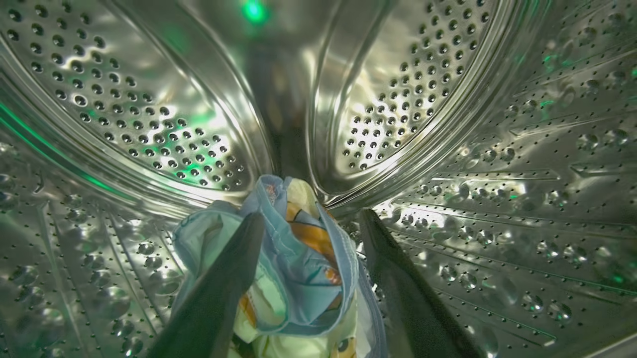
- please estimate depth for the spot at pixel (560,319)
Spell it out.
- Fifteen centimetres
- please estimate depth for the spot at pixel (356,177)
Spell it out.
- Thirty-three centimetres
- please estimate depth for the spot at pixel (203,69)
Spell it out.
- Twenty-four centimetres
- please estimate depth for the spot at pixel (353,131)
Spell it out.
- Thirty centimetres
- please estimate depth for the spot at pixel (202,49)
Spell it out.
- Twenty-three centimetres
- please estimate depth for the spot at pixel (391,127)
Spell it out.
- Thirty centimetres
